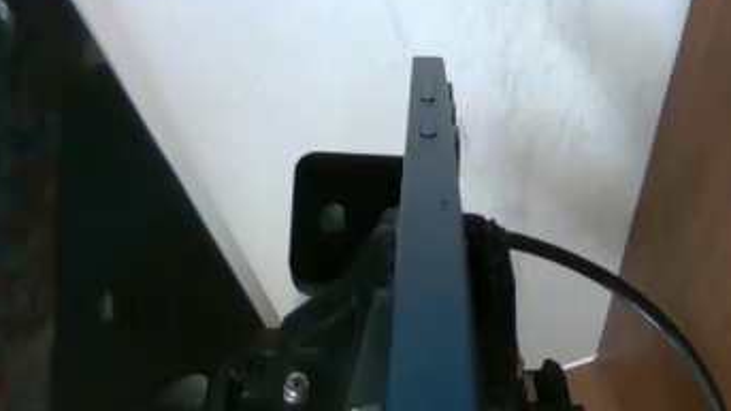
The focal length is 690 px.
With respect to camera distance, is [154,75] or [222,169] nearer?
[154,75]

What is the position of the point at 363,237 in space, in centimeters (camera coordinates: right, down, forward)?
(0.0, 1.0, 21.9)

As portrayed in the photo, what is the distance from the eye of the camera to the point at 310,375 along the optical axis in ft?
0.59

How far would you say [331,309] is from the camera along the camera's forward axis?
17.7 centimetres

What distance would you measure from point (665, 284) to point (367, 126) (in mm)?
339

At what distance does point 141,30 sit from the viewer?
16.05 inches

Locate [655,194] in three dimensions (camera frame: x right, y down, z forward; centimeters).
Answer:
(26.5, -0.9, 60.7)

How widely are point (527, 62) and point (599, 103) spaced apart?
0.09 m

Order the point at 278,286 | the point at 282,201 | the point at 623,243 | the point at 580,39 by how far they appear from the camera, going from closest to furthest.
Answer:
the point at 580,39 → the point at 282,201 → the point at 278,286 → the point at 623,243

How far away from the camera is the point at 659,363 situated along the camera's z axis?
708mm

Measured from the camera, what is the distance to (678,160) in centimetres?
54.2

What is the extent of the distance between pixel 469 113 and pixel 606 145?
149mm

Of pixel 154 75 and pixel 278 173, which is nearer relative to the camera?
pixel 154 75

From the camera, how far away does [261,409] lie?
0.19 m

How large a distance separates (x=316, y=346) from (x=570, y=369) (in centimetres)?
85.7

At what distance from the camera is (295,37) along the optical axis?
431 mm

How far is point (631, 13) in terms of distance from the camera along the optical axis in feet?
1.54

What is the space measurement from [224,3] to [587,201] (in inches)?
15.69

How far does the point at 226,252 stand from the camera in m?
0.59

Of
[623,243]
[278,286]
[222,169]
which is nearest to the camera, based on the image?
[222,169]

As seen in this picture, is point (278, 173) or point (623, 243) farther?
point (623, 243)

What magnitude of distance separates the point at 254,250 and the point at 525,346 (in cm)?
43.5

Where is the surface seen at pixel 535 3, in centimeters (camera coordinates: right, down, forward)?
(11.3, -13.4, 44.4)
